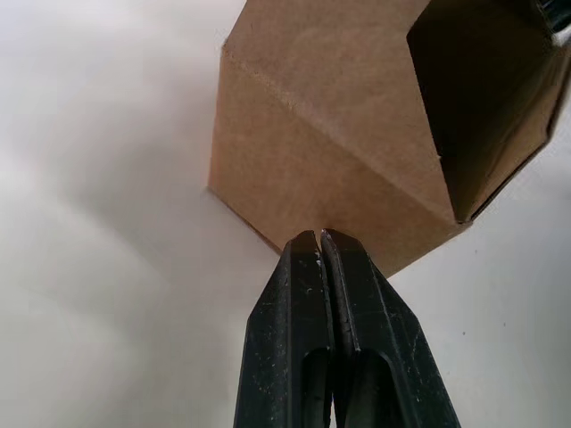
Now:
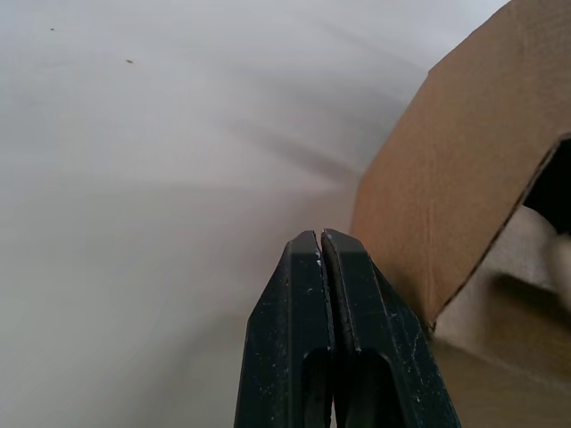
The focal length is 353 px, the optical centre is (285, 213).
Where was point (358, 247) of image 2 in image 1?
on the gripper
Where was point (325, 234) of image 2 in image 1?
on the gripper
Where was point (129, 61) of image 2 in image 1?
out of view
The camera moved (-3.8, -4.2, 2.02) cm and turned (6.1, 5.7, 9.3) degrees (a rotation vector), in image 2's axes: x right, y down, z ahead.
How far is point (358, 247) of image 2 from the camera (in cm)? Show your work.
Match in image 1: it moves with the camera, so can't triangulate
Depth by eye ≈ 7.6 cm
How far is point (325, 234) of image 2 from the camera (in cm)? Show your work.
Match in image 1: it moves with the camera, so can't triangulate
Depth by eye ≈ 8.3 cm
